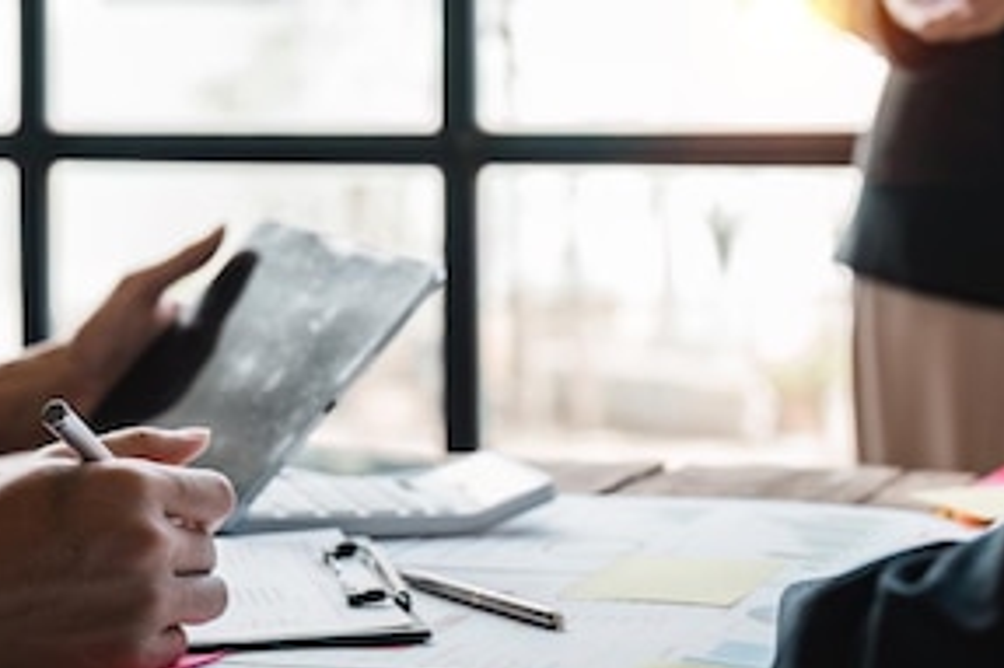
Would you mind estimating how wide the black pen on table at (484, 599) is? -> 0.01 m
In this picture, how far from the camera is the clipboard at (309, 596)? -> 1.61 m
What distance is the black pen on table at (484, 599) from the camera at? -> 1.60 m
